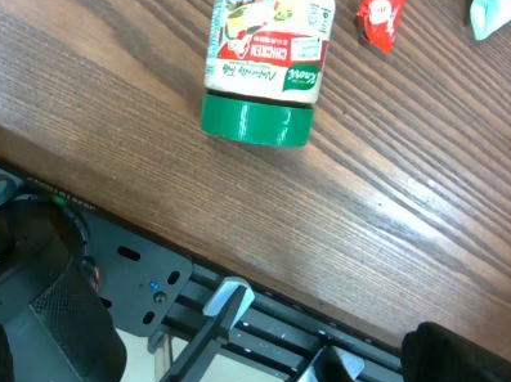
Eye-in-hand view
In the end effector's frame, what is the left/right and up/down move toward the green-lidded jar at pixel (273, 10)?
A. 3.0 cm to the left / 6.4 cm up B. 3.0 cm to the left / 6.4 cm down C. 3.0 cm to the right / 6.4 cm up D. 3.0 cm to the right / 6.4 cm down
C.
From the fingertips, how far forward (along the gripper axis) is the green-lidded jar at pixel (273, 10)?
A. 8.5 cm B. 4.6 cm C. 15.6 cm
C.
